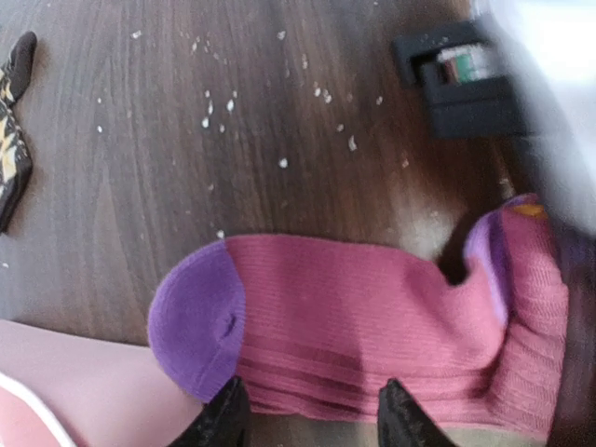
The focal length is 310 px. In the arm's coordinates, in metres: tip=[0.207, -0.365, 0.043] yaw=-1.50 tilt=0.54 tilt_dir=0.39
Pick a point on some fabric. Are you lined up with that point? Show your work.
Fabric: at (346, 317)
Where the gripper would land: (322, 366)
Error right in the image: about 0.010 m
Error up in the image: about 0.021 m
Image right, in the arm's axes = (cos(yaw), sin(yaw)) = (cos(-1.50), sin(-1.50)) = (0.071, -0.997)
Image up, in the arm's axes = (-sin(yaw), cos(yaw)) = (0.997, 0.071)
Move = error right * image right + error up * image up = 0.010 * (0.071, -0.997) + 0.021 * (0.997, 0.071) = (0.022, -0.008) m
Goal = tip + move = (0.207, -0.365) + (0.022, -0.008) = (0.229, -0.373) m
Length of the move = sqrt(0.022^2 + (-0.008)^2) = 0.023 m
Lined up (within 0.02 m)? 0.023 >= 0.02, so no
